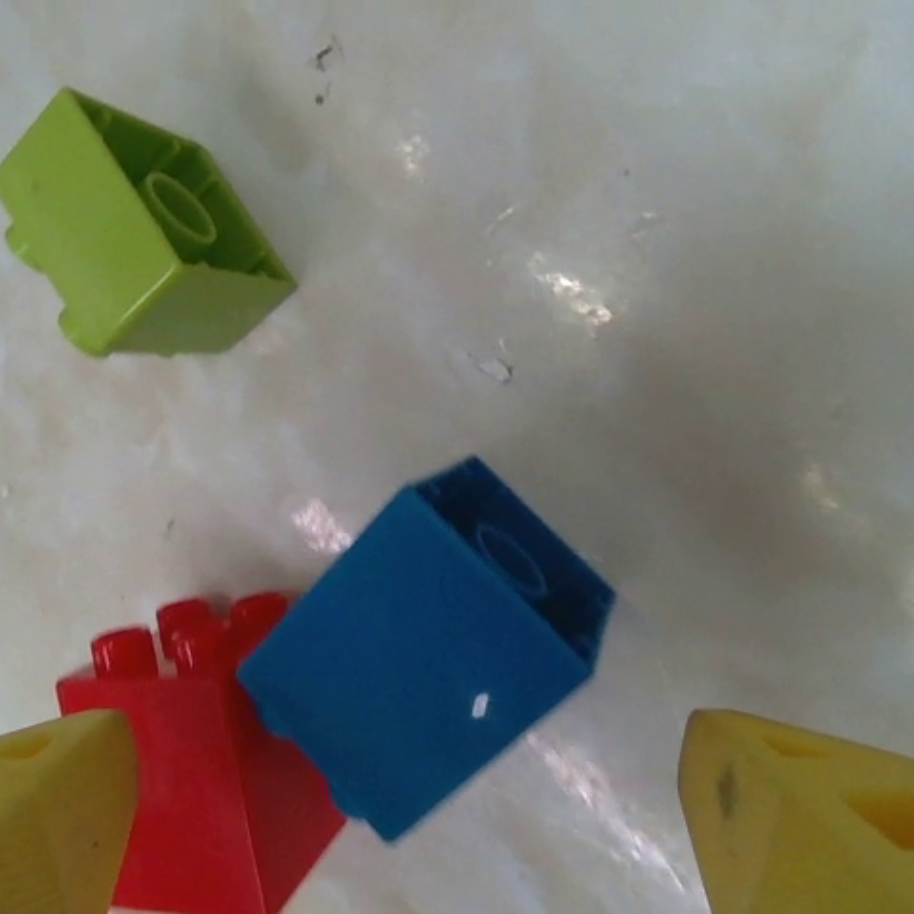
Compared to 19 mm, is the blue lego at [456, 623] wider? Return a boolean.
True
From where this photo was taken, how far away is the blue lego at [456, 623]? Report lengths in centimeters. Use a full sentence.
The blue lego at [456, 623] is at a depth of 9.1 cm.
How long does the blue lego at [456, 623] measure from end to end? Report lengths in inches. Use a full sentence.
The object referred to as the blue lego at [456, 623] is roughly 1.9 in long.
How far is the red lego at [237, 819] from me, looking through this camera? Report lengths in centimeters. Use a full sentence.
The red lego at [237, 819] sits 10.8 cm from the camera.
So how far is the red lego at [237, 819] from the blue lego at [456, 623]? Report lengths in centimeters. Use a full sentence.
distance from the red lego at [237, 819] to the blue lego at [456, 623] is roughly 4.7 cm
